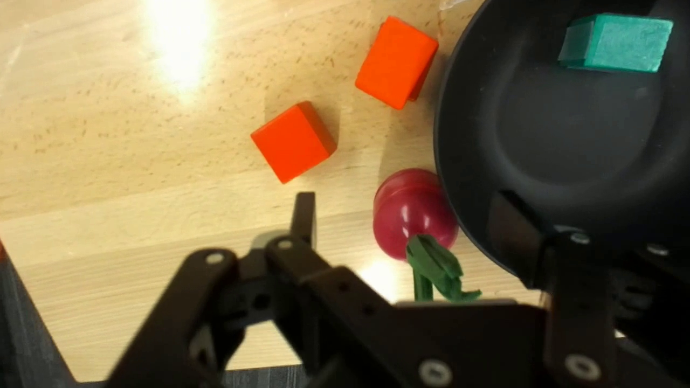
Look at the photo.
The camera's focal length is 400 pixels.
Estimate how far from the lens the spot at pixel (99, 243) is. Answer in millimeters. 320 mm from the camera.
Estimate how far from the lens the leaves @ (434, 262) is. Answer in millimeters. 175 mm from the camera.
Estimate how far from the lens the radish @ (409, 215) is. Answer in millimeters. 219 mm from the camera.
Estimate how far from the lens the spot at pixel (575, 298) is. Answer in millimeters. 87 mm from the camera.
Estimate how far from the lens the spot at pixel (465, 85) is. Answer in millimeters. 210 mm from the camera.
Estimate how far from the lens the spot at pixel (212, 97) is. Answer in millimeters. 266 mm from the camera.
